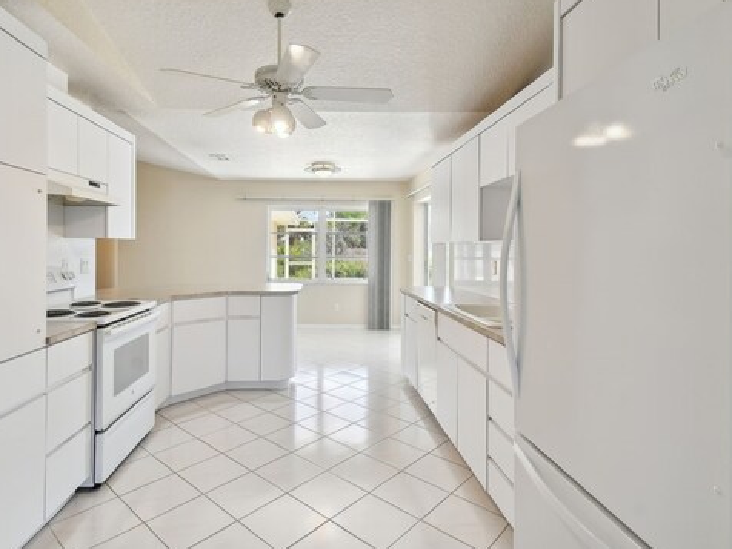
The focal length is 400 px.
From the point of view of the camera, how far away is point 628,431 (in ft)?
2.70

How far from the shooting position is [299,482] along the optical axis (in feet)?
7.03

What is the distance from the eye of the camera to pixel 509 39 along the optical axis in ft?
7.25

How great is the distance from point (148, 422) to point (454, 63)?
2.98m

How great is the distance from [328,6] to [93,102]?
7.17 feet

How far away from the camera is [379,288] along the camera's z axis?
21.9ft

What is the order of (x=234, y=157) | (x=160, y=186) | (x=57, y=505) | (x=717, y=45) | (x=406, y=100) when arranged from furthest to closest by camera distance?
1. (x=160, y=186)
2. (x=234, y=157)
3. (x=406, y=100)
4. (x=57, y=505)
5. (x=717, y=45)

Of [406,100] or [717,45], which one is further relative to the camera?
[406,100]

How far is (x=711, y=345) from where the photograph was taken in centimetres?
67

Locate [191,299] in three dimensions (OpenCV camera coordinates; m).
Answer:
(-1.44, 0.20, 3.15)

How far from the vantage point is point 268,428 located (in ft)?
9.17

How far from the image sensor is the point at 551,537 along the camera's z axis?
3.51 feet

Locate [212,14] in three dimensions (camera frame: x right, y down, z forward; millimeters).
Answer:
(-744, -1249, 1841)

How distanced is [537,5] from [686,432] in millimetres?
1943

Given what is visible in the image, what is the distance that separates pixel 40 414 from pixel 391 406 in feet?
7.90

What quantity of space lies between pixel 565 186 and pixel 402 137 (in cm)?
334

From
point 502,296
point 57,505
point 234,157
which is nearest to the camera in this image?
point 502,296

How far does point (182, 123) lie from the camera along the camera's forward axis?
3515 millimetres

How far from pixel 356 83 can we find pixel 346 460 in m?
2.43

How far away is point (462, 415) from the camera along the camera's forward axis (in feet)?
7.49

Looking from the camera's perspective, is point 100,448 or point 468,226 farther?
point 468,226

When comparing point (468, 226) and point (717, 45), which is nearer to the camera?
point (717, 45)

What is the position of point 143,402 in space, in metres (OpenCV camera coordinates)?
(-1.44, 0.82, 2.46)
